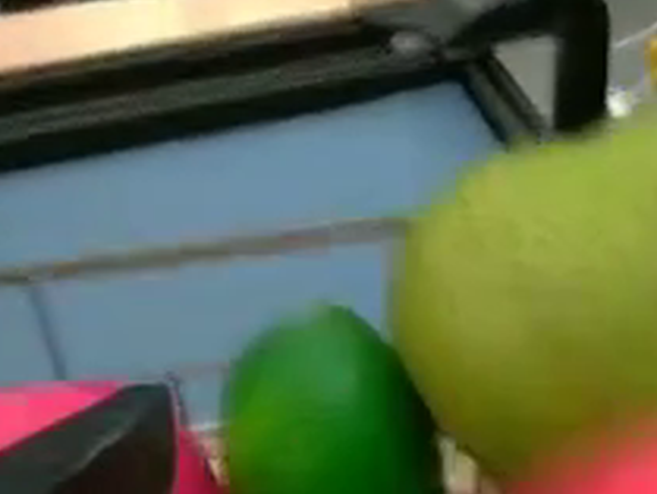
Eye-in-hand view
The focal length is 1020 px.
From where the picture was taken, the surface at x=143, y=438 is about 9.9 cm away.
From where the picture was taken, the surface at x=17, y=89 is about 52.4 cm away.
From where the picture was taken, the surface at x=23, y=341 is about 40.4 cm away.
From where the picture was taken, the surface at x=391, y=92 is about 51.7 cm away.
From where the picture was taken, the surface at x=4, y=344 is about 40.3 cm away.
